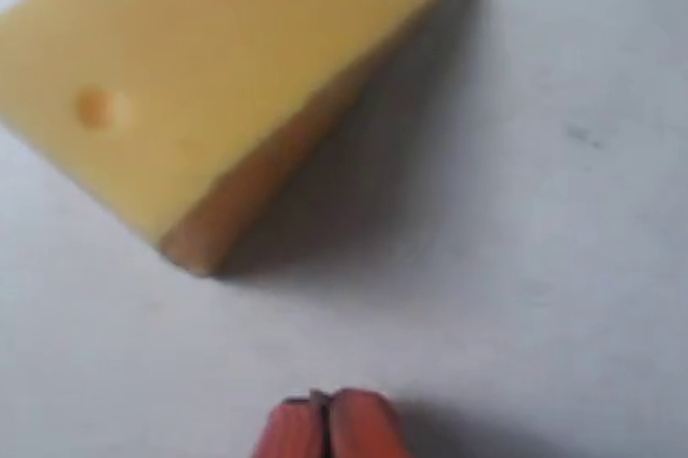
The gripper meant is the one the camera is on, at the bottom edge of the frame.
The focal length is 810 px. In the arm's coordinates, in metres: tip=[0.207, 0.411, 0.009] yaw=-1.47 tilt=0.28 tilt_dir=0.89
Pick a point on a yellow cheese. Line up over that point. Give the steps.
Yellow cheese: pixel (181, 65)
Spot straight below the gripper: (346, 417)
Gap right in the image ≈ -0.016 m
Gap up in the image ≈ 0.055 m
Image right, in the arm's axes = (cos(yaw), sin(yaw)) = (cos(-1.47), sin(-1.47)) = (0.101, -0.995)
Image up, in the arm's axes = (-sin(yaw), cos(yaw)) = (0.995, 0.101)
Move = gap right × image right + gap up × image up = -0.016 × (0.101, -0.995) + 0.055 × (0.995, 0.101) = (0.053, 0.021) m
New position = tip + move = (0.207, 0.411) + (0.053, 0.021) = (0.260, 0.432) m
Distance to move = √(0.053² + 0.021²) = 0.057 m
Lined up to begin with (within 0.02 m)? 0.057 ≥ 0.02, so no
